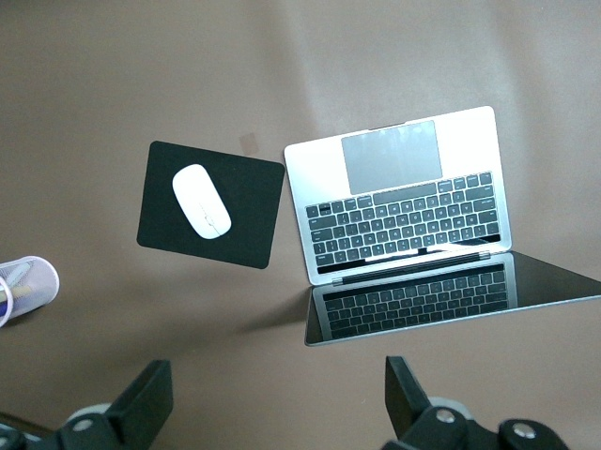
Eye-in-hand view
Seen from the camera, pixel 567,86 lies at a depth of 50.9 cm.
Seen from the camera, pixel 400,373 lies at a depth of 13.1 cm.
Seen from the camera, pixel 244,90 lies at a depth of 52.6 cm.
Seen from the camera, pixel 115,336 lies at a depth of 57.2 cm.
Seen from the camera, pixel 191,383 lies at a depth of 57.5 cm.
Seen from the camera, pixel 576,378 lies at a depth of 55.2 cm.
